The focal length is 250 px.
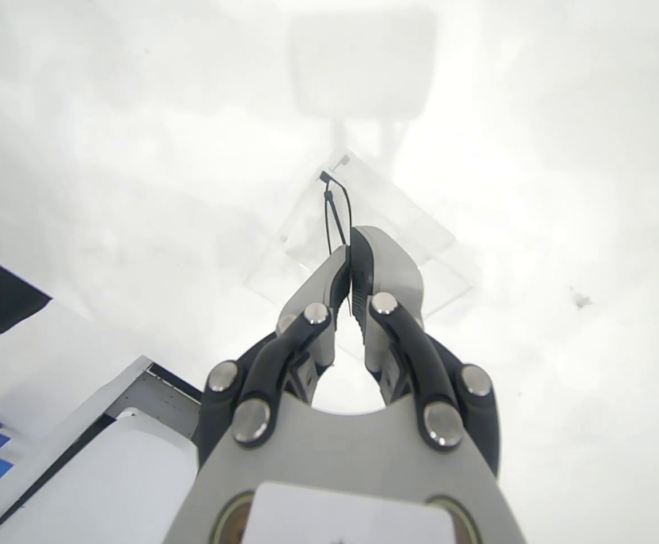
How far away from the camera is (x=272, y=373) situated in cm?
7.2

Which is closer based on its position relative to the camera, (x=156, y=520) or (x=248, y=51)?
(x=248, y=51)

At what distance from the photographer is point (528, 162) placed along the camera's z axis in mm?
114

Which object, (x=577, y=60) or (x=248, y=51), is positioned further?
(x=248, y=51)

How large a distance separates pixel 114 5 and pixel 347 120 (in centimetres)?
13.0

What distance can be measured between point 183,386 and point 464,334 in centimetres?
75.5

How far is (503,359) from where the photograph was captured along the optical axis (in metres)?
0.197

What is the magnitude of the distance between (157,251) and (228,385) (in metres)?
0.196

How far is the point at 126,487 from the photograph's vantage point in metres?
0.356

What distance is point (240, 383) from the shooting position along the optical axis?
7.5 cm

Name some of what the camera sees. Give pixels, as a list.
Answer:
- thin black zip tie (335, 211)
- clear plastic plate (418, 230)

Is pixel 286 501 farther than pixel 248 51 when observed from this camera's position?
No

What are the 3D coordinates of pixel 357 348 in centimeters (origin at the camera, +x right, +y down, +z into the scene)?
(2.6, 6.6, 23.4)

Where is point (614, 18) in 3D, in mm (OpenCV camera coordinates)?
(111, -99, 77)

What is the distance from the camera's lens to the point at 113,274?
25.9 centimetres

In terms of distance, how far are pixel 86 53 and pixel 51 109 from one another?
55mm

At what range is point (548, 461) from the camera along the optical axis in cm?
26.0

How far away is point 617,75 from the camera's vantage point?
8.6 cm
